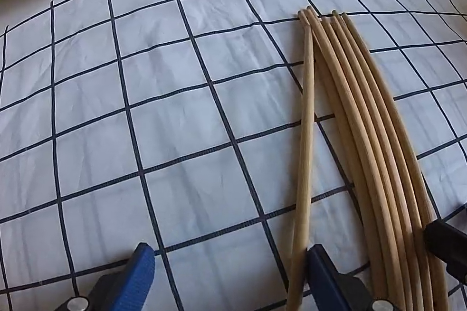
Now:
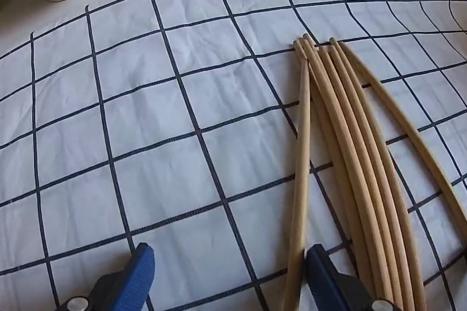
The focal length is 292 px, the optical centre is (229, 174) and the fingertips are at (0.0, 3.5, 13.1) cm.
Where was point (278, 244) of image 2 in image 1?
[285, 182]
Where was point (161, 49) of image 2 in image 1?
[176, 15]
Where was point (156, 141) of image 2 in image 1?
[170, 90]
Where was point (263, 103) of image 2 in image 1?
[270, 61]
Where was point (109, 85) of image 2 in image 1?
[126, 45]
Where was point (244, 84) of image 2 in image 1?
[253, 46]
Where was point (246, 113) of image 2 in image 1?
[254, 69]
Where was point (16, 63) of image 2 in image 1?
[35, 28]
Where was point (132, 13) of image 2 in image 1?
out of view
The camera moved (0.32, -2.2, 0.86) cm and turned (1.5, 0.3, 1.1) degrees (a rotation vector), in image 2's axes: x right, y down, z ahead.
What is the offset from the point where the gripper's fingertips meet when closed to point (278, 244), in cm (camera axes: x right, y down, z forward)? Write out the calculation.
In image 1: (285, 182)
Lens distortion: small
Without the rotation = (285, 182) rotated by (-1.5, -0.3, -1.1) degrees = (284, 189)
Parallax in y = 189 - 244 = -55 px
Pixels from centre = 189 - 174 = 15 px
Depth = (focal length * move down - pixels from centre * move ahead) / parallax = (292 * (-2.2) - 15 * 0.86) / (-55) = (-642.4 - 12.9) / (-55) = -655.3 / (-55) = 11.9 cm
Right of the camera = (x - centre x) * depth / focal length = (278 - 229) * 11.9 / 292 = 2.0 cm
Down from the camera = (y - centre y) * depth / focal length = (244 - 174) * 11.9 / 292 = 2.9 cm
Offset = (right, down, depth) - fingertips = (2.0, 2.9, 11.9) - (0.0, 3.5, 13.1) = (2.0, -0.6, -1.2) cm
If I closed now, would that point be between the fingertips? maybe
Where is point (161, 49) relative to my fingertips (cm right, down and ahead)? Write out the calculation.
In image 1: (176, 15)
Lens distortion: too large to triangulate
Depth ~ 15.1 cm
Right of the camera ~ -3.9 cm
Down from the camera ~ -7.1 cm
Offset = (right, down, depth) - fingertips = (-3.9, -7.1, 15.1) - (0.0, 3.5, 13.1) = (-3.9, -10.6, 2.0) cm
If I closed now, would that point be between the fingertips? no
